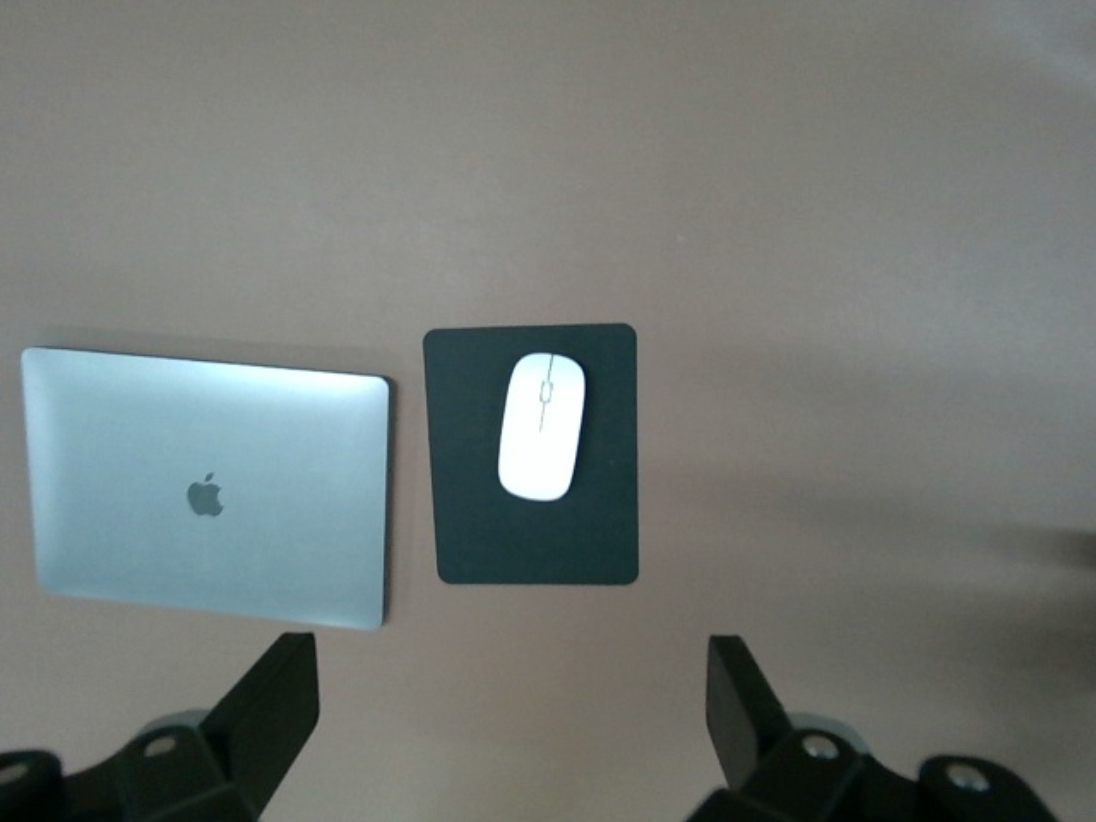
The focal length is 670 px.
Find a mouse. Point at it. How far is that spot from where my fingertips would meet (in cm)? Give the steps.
Where the fingertips would meet: at (511, 669), depth ≈ 16.4 cm
Mouse: at (545, 394), depth ≈ 49.1 cm
Ahead = object depth - fingertip depth = 49.1 - 16.4 = 32.7 cm
Right of the fingertips ≈ 0.4 cm
Down from the fingertips ≈ -8.0 cm
Straight-line distance = √(ahead² + right² + down²) = √(32.7² + 0.4² + (-8.0)²) = 33.7 cm
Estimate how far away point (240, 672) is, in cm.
56.9
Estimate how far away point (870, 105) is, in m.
0.46
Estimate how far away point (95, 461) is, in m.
0.54
